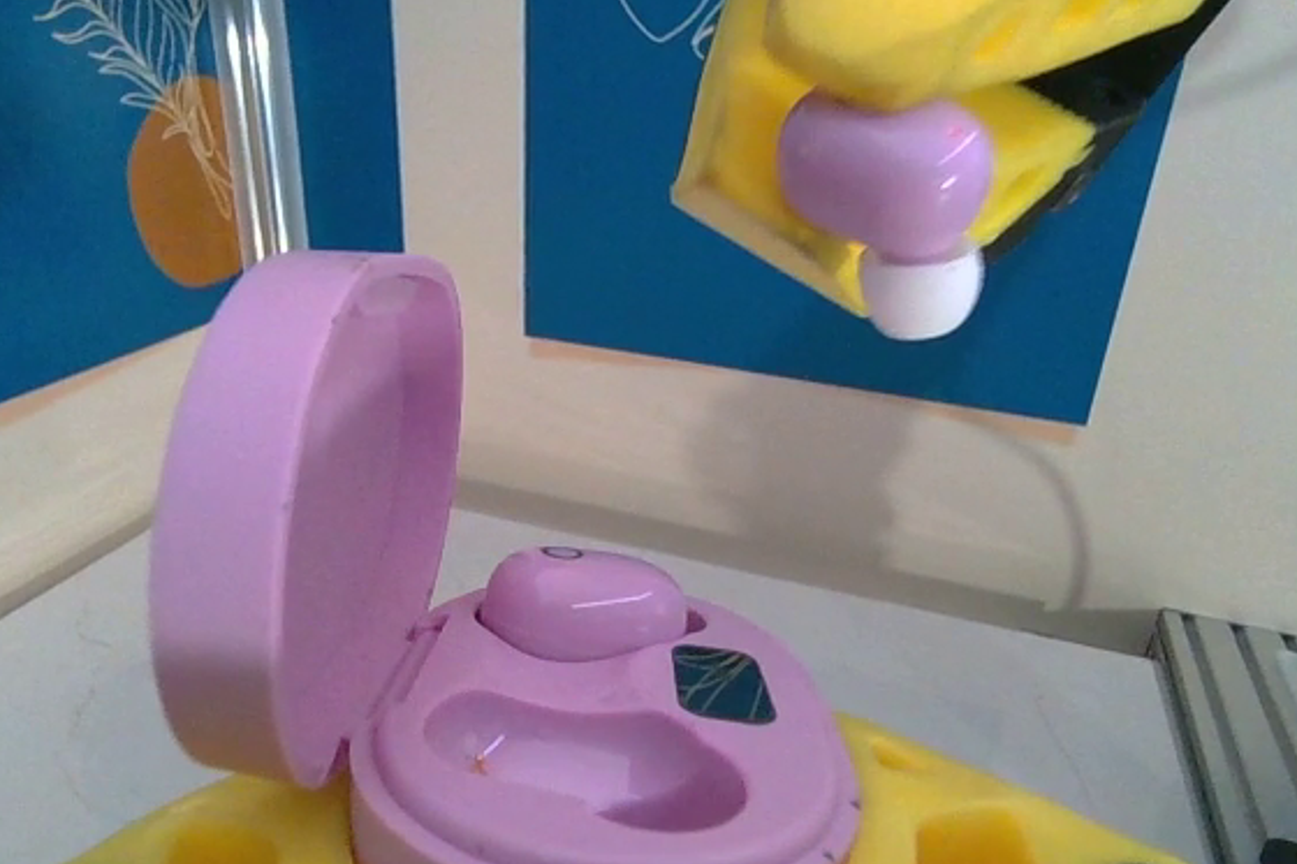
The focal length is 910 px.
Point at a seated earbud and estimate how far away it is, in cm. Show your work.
Pixel: (561, 603)
Edge pixels: (484, 595), (686, 618)
Size in pixels = sqrt((686 - 484)^2 + (618 - 595)^2) = 203 px
Actual size: about 2.0 cm
Depth = focal length * actual size / size in pixels = 910 * 2.0 / 203 = 9.0 cm
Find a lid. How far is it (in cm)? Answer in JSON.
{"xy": [244, 543], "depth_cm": 5.2}
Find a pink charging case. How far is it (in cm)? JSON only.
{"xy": [603, 788], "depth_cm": 7.2}
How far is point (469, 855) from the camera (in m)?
0.057
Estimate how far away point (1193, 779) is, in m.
0.489
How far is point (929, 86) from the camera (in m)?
0.082
